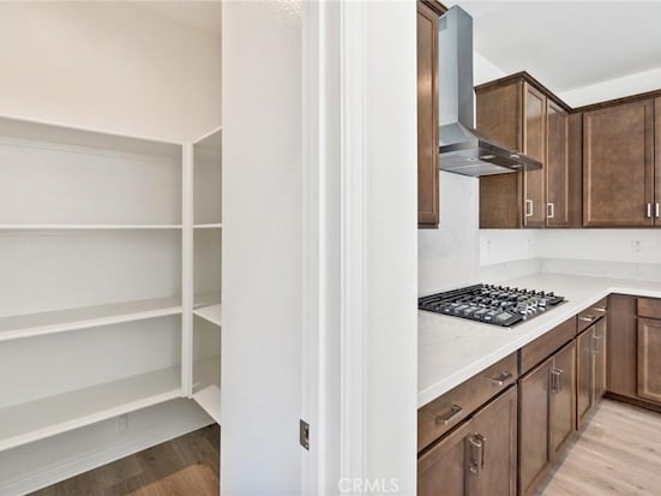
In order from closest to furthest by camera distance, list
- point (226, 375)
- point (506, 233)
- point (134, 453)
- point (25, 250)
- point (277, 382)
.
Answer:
point (277, 382)
point (226, 375)
point (25, 250)
point (134, 453)
point (506, 233)

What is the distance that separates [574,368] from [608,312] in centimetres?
101

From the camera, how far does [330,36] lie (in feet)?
2.21

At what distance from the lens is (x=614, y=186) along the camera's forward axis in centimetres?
297

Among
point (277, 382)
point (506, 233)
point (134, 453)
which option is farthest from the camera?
point (506, 233)

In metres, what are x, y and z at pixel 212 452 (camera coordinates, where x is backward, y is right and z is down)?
(-2.12, -0.72, 1.24)

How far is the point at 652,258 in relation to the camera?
10.1ft

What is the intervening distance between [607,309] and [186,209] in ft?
10.1

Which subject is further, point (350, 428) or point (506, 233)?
point (506, 233)

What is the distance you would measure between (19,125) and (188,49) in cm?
119

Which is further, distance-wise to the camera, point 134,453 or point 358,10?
point 134,453

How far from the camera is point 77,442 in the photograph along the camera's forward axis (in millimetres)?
1882

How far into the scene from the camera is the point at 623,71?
310cm

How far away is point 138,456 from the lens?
2.04 m

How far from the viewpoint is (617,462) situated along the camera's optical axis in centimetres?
210

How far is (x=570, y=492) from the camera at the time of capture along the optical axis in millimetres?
1858

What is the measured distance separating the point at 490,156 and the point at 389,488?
178 cm

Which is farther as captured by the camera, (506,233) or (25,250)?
(506,233)

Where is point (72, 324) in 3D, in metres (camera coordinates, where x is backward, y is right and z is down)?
(-1.62, -1.22, 0.36)

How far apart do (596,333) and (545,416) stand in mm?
1078

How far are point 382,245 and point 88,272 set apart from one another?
192cm

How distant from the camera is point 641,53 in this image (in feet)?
9.18

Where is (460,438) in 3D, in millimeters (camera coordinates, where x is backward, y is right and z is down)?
(-1158, 415, 614)
